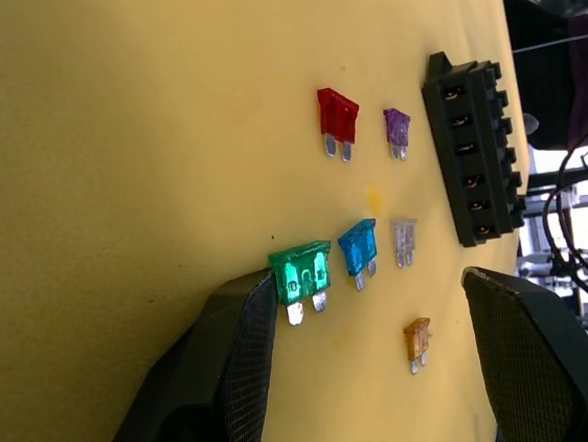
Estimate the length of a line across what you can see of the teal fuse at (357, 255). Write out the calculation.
Actual span ≈ 2.0 cm
Opposite edges: (356, 226), (359, 290)
Span in the image = √((359 - 356)² + (290 - 226)²) = 64 px
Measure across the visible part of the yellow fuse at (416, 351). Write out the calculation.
Actual span ≈ 2.1 cm
Opposite edges: (416, 319), (416, 372)
Span in the image = 372 - 319 = 53 px
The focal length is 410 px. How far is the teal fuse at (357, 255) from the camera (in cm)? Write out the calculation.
Depth = focal length × actual span / span in the image = 410 × 2.0 / 64 = 12.8 cm
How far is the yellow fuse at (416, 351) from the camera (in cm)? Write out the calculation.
Depth = focal length × actual span / span in the image = 410 × 2.1 / 53 = 16.2 cm
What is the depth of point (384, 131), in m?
0.158
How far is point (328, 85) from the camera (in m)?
0.124
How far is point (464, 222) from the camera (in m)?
0.226
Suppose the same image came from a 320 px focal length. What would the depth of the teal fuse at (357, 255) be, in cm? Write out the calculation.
Depth = focal length × actual span / span in the image = 320 × 2.0 / 64 = 10.0 cm
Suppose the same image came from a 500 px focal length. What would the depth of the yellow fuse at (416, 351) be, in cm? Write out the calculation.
Depth = focal length × actual span / span in the image = 500 × 2.1 / 53 = 19.8 cm
